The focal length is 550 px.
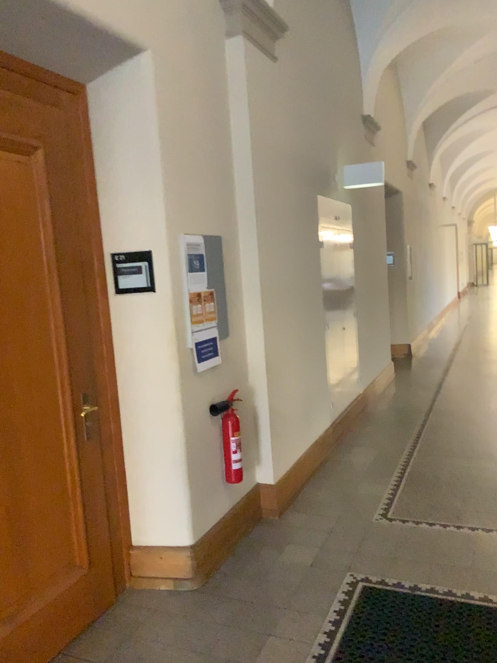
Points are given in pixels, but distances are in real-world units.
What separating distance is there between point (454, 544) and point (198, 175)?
2.50m

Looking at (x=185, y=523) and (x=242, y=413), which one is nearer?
(x=185, y=523)

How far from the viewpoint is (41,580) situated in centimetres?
236

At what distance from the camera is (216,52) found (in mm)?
3298

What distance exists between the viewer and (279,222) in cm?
393

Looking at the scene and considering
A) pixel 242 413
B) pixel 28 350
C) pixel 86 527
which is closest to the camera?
pixel 28 350

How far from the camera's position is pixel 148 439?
2.87m

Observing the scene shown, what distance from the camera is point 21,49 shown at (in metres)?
2.26

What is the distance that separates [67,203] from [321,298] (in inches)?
110

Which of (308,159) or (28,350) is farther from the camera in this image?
(308,159)

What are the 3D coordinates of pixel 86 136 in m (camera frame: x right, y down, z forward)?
(-0.79, -0.96, 2.70)

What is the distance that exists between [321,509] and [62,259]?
2.32 metres

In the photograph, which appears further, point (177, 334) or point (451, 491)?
point (451, 491)

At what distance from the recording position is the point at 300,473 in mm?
4108

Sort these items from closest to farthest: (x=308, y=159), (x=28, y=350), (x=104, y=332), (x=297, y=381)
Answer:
1. (x=28, y=350)
2. (x=104, y=332)
3. (x=297, y=381)
4. (x=308, y=159)

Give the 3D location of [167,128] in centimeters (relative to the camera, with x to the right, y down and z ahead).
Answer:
(-41, -102, 276)

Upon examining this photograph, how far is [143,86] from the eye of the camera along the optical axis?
262cm

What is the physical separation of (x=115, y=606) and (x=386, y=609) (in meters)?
1.31

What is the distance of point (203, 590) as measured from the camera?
111 inches

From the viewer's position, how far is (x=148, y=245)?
2756 millimetres

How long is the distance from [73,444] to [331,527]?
5.61ft

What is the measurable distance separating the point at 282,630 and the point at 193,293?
1676mm

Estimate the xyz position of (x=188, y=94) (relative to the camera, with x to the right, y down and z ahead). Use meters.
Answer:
(-0.33, -1.28, 2.98)
